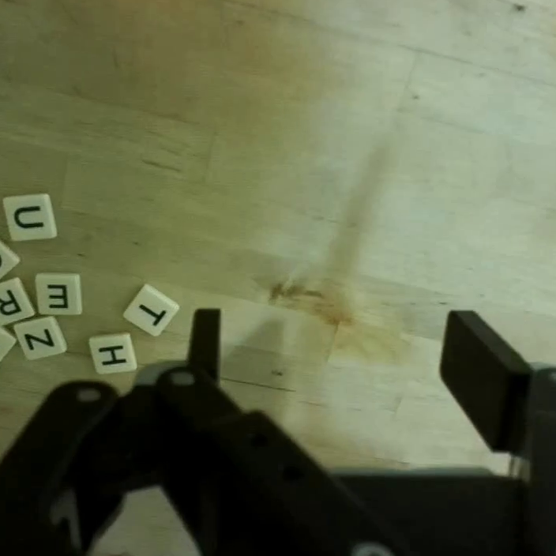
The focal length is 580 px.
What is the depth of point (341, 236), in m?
0.249
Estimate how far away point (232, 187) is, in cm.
24.0
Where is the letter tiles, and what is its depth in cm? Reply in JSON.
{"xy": [7, 301], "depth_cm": 25.3}
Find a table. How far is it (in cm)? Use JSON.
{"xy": [426, 231], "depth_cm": 24.9}
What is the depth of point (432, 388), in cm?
27.8
